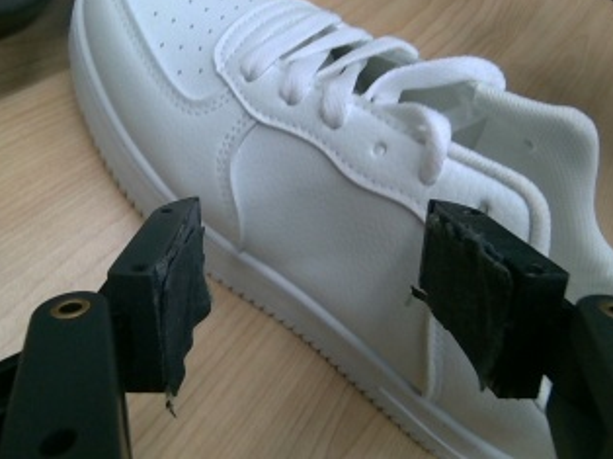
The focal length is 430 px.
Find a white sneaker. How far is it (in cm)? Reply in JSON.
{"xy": [272, 114], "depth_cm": 13.3}
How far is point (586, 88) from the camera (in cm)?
34.7
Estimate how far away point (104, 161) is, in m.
0.18
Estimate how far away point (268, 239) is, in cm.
14.4
